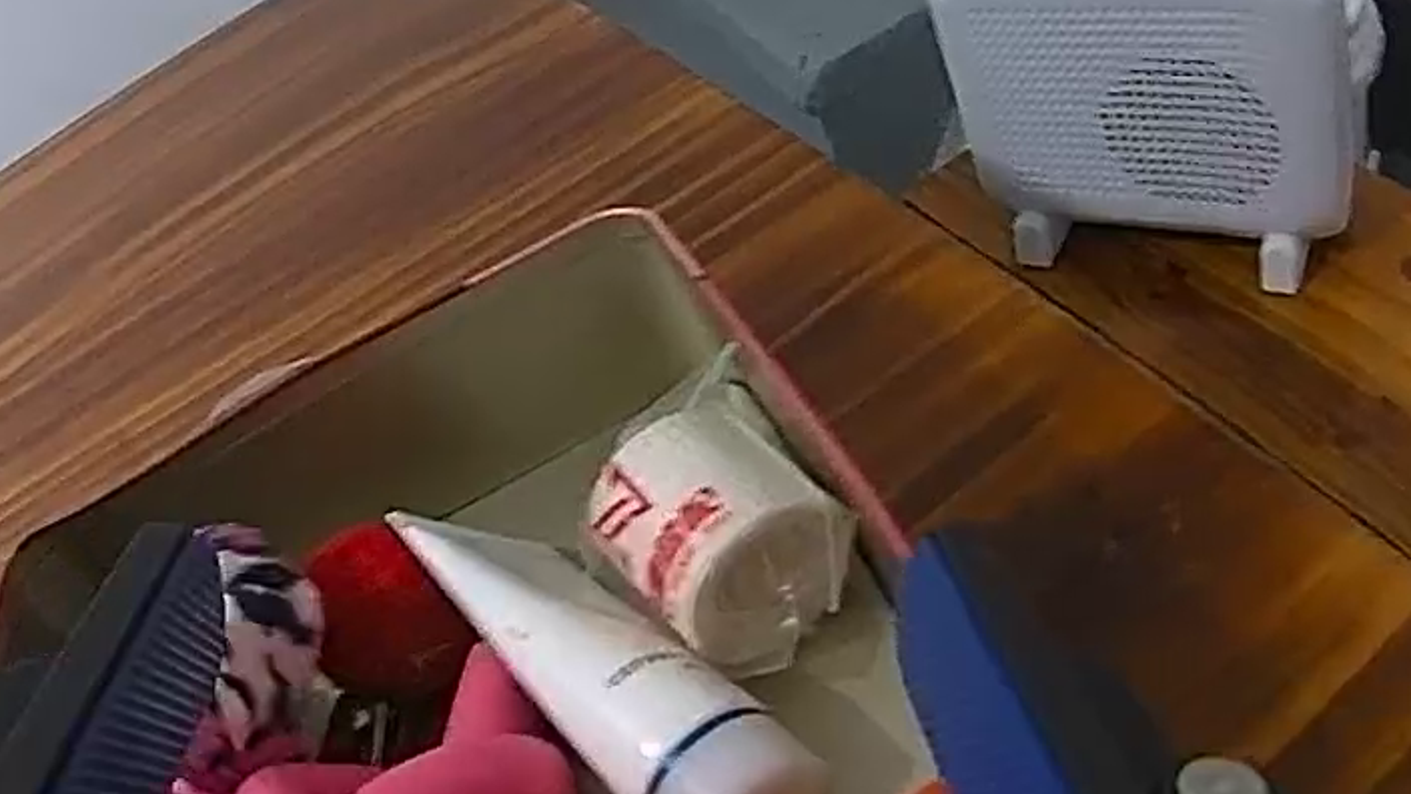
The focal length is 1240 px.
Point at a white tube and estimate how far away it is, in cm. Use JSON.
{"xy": [612, 694], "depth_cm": 19.9}
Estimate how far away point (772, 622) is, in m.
0.215
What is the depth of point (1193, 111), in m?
0.586
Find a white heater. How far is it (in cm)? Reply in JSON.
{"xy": [1155, 63], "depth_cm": 57.9}
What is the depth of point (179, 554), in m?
0.102
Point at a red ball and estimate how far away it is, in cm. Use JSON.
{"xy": [383, 600], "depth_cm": 23.8}
